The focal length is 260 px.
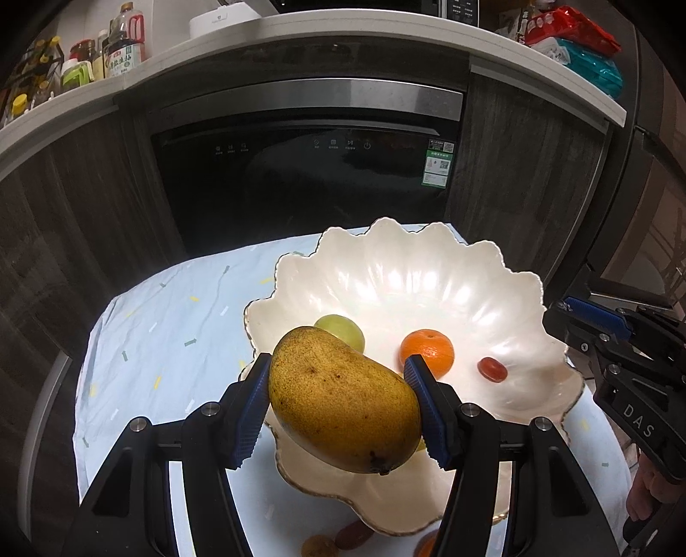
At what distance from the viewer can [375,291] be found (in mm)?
275

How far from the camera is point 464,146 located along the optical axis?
34.8cm

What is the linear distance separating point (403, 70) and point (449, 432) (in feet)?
1.401

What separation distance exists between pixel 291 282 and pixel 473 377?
0.190 meters

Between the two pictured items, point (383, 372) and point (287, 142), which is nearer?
point (383, 372)

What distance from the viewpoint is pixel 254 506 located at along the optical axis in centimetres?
14.2

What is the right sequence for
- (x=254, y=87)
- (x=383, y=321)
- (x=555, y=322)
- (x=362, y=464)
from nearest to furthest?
(x=362, y=464) < (x=555, y=322) < (x=383, y=321) < (x=254, y=87)

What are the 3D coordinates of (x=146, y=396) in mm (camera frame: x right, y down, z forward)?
(-190, 103, 193)

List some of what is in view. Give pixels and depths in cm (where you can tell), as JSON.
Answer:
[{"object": "orange", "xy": [427, 349]}, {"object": "scalloped bowl", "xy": [428, 274], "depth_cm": 28.0}, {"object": "mango", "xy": [345, 400], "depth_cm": 8.7}]

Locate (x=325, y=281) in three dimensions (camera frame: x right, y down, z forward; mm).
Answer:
(-14, -9, 256)

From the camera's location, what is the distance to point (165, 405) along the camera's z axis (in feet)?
0.627

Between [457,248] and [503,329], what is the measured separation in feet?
0.333

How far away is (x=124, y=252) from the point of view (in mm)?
421

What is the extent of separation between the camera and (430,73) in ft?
0.891

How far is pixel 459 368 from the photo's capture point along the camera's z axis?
223mm

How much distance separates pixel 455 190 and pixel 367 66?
25.5 cm

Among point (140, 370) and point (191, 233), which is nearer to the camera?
point (140, 370)

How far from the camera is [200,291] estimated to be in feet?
0.960
